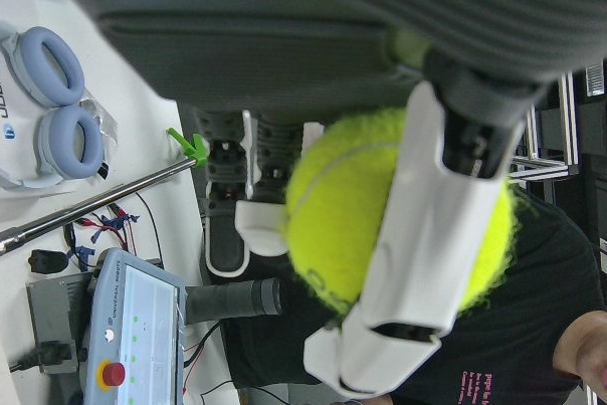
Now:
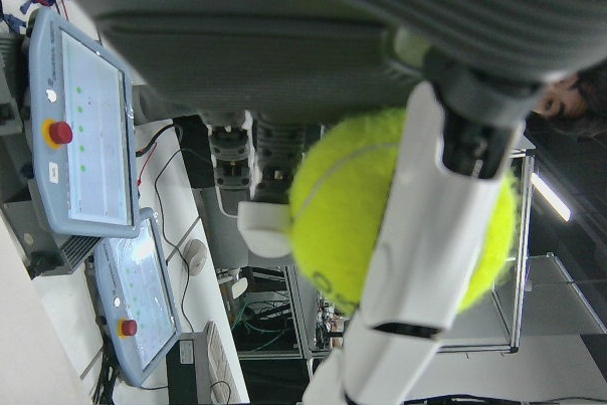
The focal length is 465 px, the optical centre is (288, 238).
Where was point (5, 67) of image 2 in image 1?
[70, 311]
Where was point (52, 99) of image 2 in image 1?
[109, 338]
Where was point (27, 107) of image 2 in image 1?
[85, 348]
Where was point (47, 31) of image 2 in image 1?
[113, 271]
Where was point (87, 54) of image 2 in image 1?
[148, 281]
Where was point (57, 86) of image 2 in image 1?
[116, 324]
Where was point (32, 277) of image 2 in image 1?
out of view
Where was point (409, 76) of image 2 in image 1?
on the gripper
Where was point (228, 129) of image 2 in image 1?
moved
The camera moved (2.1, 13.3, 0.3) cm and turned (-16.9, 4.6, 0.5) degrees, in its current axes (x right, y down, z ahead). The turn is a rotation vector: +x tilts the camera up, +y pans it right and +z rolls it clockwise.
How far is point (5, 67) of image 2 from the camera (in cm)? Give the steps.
In image 1: (70, 311)
Lens distortion: small
With the camera's turn undone = (70, 311) rotated by (16.9, -4.6, -0.5) degrees = (23, 175)
Shift in y = 175 - 67 = 108 px
Pixels from centre = 175 - 238 = -63 px
Depth = (focal length * move down - pixels from centre * move ahead) / shift = (465 * 13.3 - (-63) * 0.3) / 108 = (6184.5 - (-18.9)) / 108 = 6203.4 / 108 = 57.4 cm
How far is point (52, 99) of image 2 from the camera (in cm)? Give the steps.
In image 1: (109, 338)
Lens distortion: small
With the camera's turn undone = (109, 338) rotated by (16.9, -4.6, -0.5) degrees = (69, 202)
Shift in y = 202 - 99 = 103 px
Pixels from centre = 202 - 238 = -36 px
Depth = (focal length * move down - pixels from centre * move ahead) / shift = (465 * 13.3 - (-36) * 0.3) / 103 = (6184.5 - (-10.8)) / 103 = 6195.3 / 103 = 60.1 cm
